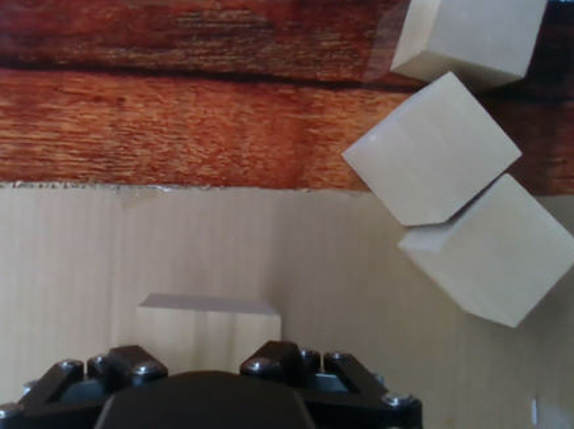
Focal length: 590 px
[INFO] object width the block at <434, 154>: 8 centimeters.
[INFO] the plain pale wooden cube at <474, 17> depth: 32 centimeters.
